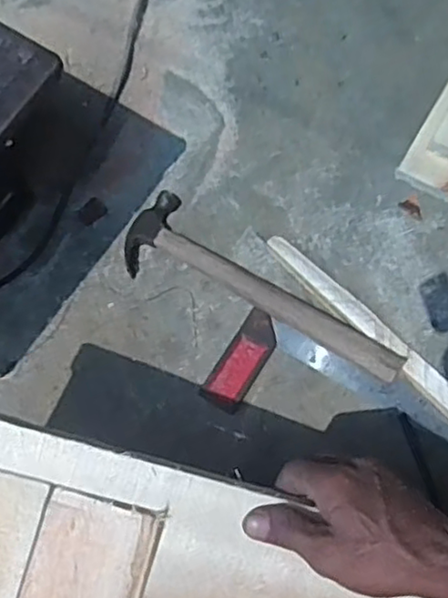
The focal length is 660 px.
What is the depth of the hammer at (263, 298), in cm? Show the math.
Edge pixels: (144, 209), (388, 382)
Actual size across the line of sight ≈ 31.2 cm
Size in pixels = √((388 − 144)² + (382 − 209)²) = 299 px
Distance = focal length × actual size ÷ size in pixels = 660 × 31.2 ÷ 299 = 68.9 cm
